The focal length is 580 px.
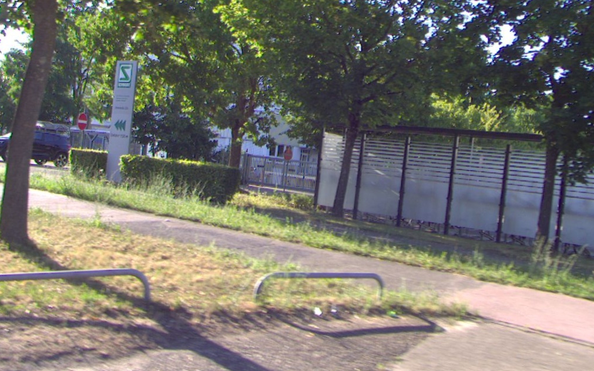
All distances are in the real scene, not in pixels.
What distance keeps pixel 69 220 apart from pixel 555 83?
11047 millimetres

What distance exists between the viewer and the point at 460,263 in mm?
9554

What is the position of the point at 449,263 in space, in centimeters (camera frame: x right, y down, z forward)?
(255, 125, 968)

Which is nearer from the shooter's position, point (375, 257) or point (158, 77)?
point (375, 257)

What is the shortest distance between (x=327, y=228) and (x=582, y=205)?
678 centimetres

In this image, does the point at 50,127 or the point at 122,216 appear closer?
the point at 122,216

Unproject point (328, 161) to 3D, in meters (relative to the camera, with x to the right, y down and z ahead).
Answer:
(1.03, -0.76, 19.07)

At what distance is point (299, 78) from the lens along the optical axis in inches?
584

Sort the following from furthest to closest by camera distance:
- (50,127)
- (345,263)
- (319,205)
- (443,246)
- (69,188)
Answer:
1. (50,127)
2. (319,205)
3. (69,188)
4. (443,246)
5. (345,263)

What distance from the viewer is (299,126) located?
26208 mm

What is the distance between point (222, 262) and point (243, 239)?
7.69 feet

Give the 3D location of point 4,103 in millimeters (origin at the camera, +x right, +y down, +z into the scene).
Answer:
(-25292, -6895, 50318)

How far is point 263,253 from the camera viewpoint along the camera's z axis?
9036mm

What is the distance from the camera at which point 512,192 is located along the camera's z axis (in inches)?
626

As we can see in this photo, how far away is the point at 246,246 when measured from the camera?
9548 mm

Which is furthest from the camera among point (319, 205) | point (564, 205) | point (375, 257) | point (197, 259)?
point (319, 205)

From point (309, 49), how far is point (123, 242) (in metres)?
7.40

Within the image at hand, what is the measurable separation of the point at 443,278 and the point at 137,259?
4.36 m

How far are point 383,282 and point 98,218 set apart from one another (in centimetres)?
505

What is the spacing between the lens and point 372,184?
1814 centimetres

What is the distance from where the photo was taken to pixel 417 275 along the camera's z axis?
8.49 m

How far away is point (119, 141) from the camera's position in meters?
19.8

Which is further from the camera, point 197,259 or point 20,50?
point 20,50
